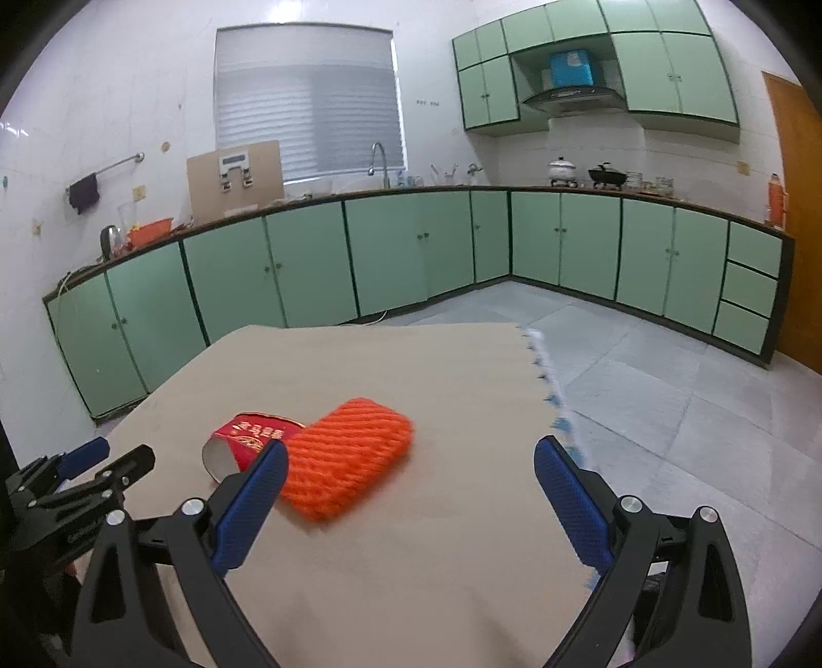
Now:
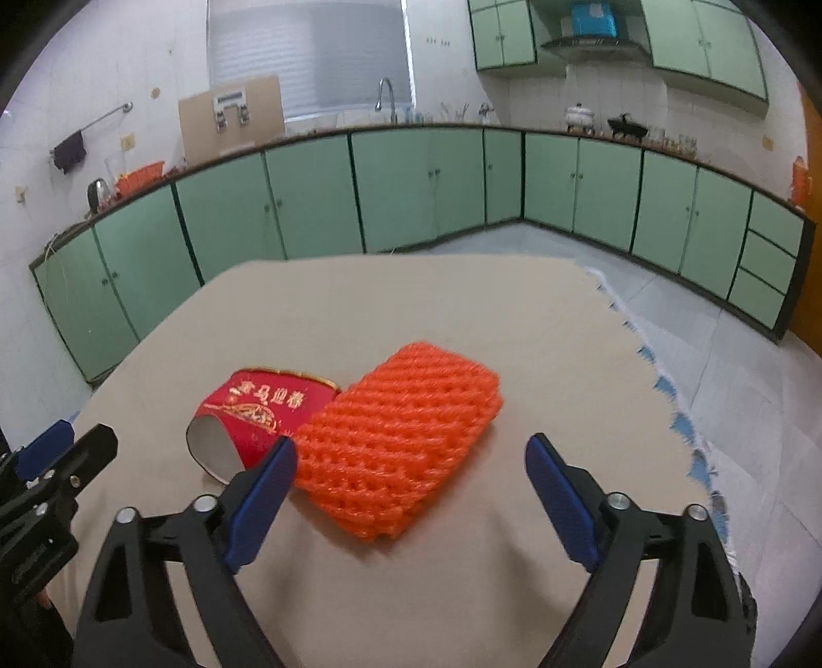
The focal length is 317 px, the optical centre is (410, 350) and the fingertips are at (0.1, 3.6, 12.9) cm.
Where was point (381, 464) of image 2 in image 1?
[320, 469]
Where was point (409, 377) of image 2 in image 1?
[345, 419]
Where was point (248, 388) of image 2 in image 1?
[245, 426]
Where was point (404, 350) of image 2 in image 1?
[347, 403]
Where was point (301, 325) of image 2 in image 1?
[286, 383]
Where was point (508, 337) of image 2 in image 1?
[438, 393]
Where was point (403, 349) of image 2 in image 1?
[347, 402]
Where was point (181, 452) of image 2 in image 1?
[196, 465]
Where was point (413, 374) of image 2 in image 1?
[348, 417]
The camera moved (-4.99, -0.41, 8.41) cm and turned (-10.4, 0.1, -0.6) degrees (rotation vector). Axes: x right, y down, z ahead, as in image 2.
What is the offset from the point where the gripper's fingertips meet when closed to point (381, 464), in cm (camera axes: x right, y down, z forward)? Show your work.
Match in image 1: (320, 469)
Lens distortion: too large to triangulate
Depth ≈ 12.1 cm
Right of the camera ≈ -1.2 cm
Down from the camera ≈ 4.6 cm
From the fingertips = (right, down, depth) - fingertips = (-1.2, 4.6, 12.1) - (0.1, 3.6, 12.9) = (-1.3, 1.0, -0.8) cm
Would the fingertips close on that exact spot? yes
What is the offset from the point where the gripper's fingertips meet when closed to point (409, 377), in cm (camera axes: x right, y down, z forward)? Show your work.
Match in image 1: (345, 419)
Lens distortion: small
With the camera's turn undone = (345, 419) rotated by (10.4, -0.1, 0.6) degrees = (345, 360)
Disparity in x = 345 - 409 = -64 px
Pixels from centre = 345 - 410 = -65 px
Depth = (focal length · move right - pixels from centre · move ahead) / disparity = (317 · (-4.99) - (-65) · 8.41) / (-64) = (-1581.83 - (-546.65)) / (-64) = -1035.18 / (-64) = 16.2 cm
Right of the camera = (x - centre x) · depth / focal length = (409 - 410) · 16.2 / 317 = -0.1 cm
Down from the camera = (y - centre y) · depth / focal length = (377 - 350) · 16.2 / 317 = 1.4 cm
From the fingertips = (right, down, depth) - fingertips = (-0.1, 1.4, 16.2) - (0.1, 3.6, 12.9) = (-0.2, -2.2, 3.3) cm
Would the fingertips close on that exact spot? no
